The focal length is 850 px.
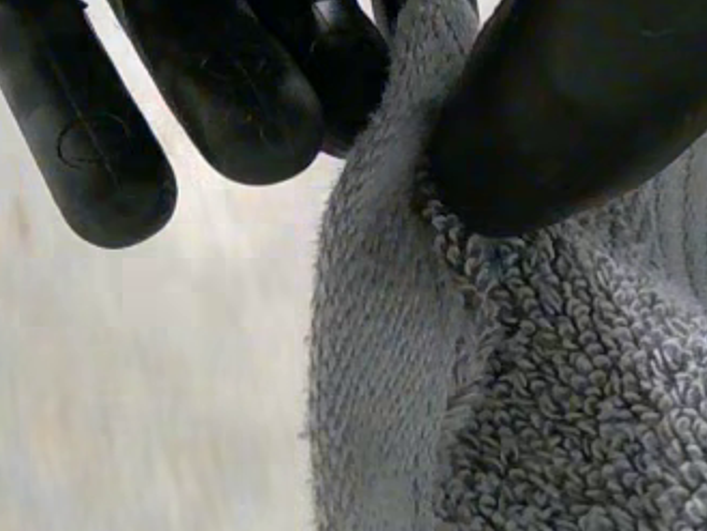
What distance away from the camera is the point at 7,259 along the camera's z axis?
531mm

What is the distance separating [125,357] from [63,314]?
4.7cm

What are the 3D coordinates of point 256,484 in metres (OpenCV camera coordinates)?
(-0.058, 0.131, 0.513)

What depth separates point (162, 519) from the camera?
19.57 inches

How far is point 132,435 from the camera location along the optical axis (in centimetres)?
51.0

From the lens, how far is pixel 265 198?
1.880 feet

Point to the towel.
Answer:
(688,482)

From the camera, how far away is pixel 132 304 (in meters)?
0.536

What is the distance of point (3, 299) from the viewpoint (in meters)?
0.522

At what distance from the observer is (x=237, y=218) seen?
566 millimetres

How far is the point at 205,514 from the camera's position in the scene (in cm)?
50.2

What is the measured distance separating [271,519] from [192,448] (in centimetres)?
6.4

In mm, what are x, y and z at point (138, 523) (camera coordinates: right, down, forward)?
(-124, 149, 494)
